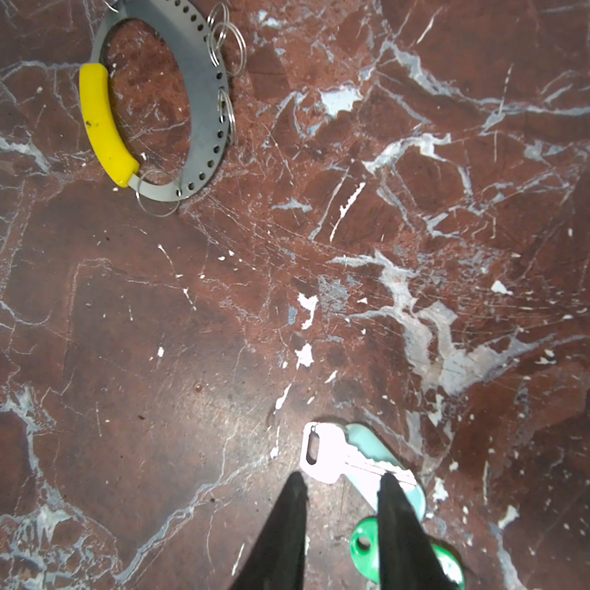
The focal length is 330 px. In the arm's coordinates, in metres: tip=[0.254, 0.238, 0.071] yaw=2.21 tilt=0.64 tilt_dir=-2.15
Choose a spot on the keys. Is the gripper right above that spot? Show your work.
Keys: at (325, 452)
Where the gripper would land: (366, 432)
Gap right in the image ≈ -0.019 m
Gap up in the image ≈ -0.009 m
Image right, in the arm's axes = (cos(yaw), sin(yaw)) = (cos(2.21), sin(2.21)) = (-0.597, 0.803)
Image up, in the arm's axes = (-sin(yaw), cos(yaw)) = (-0.803, -0.597)
Move = gap right × image right + gap up × image up = -0.019 × (-0.597, 0.803) + (-0.009) × (-0.803, -0.597) = (0.019, -0.010) m
Goal = tip + move = (0.254, 0.238) + (0.019, -0.010) = (0.273, 0.228) m
Distance to move = √(0.019² + (-0.010)²) = 0.021 m
Lined up (within 0.02 m)? 0.021 ≥ 0.02, so no
